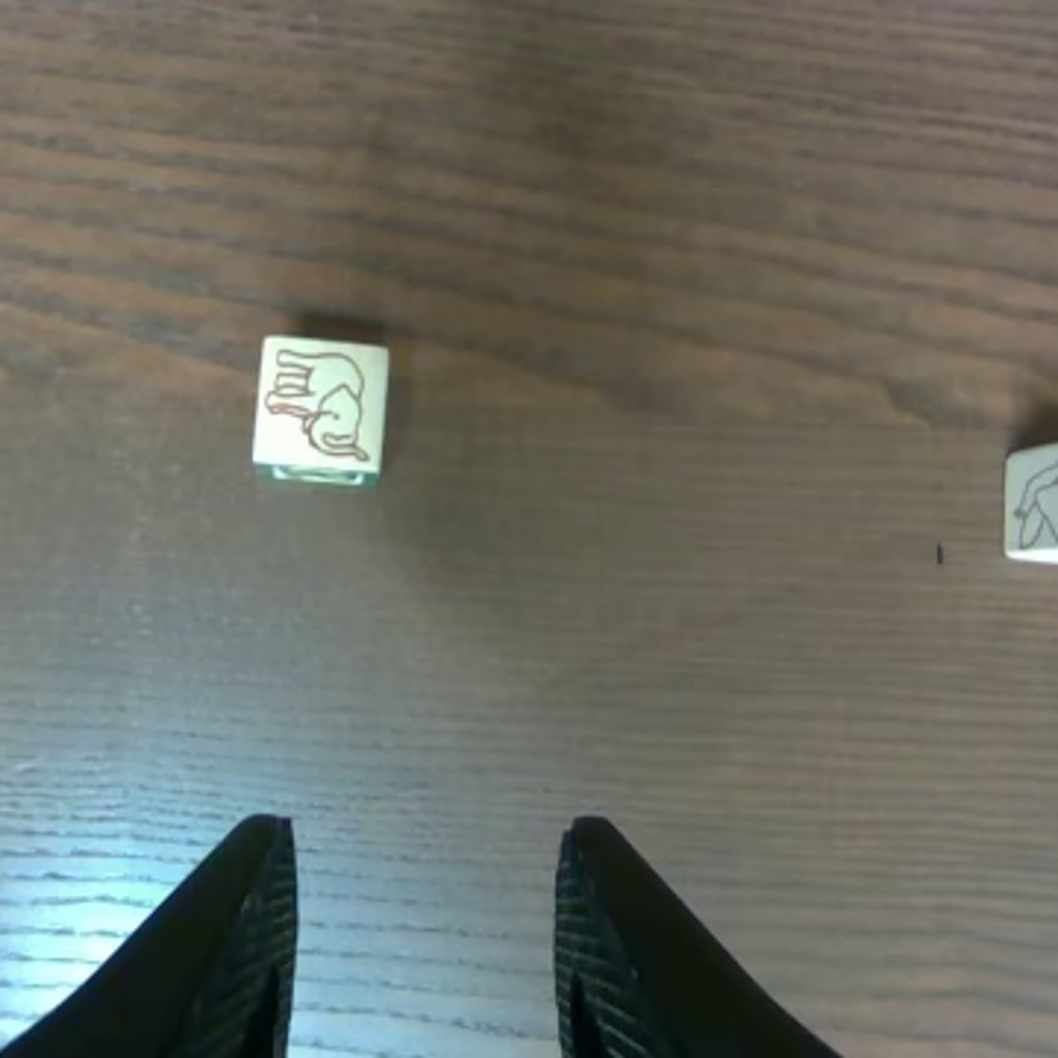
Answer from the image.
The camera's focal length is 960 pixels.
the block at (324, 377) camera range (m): 0.225
